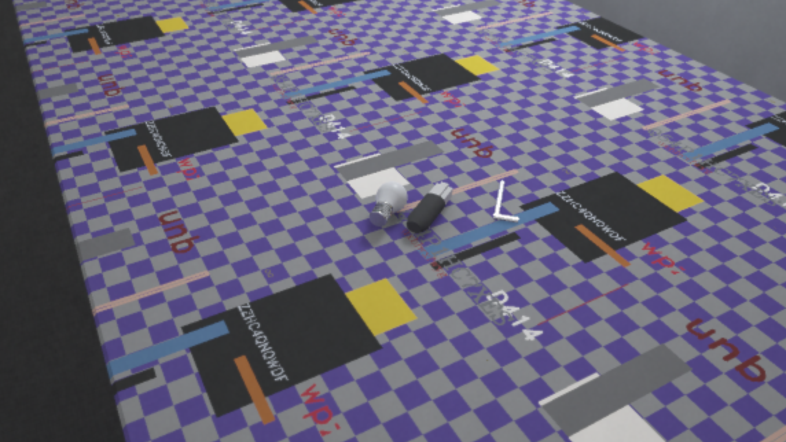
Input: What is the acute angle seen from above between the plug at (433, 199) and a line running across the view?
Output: 62 degrees
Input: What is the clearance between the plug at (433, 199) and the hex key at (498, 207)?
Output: 1.2 in
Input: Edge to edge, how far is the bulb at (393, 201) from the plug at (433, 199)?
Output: 0.3 in
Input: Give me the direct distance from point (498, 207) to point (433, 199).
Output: 1.7 in
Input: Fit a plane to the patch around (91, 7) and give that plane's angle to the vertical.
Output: 90 degrees
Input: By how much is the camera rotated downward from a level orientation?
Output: 39 degrees
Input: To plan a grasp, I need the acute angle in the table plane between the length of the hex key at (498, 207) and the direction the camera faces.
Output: 12 degrees
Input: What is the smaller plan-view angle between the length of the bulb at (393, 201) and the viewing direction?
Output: 19 degrees
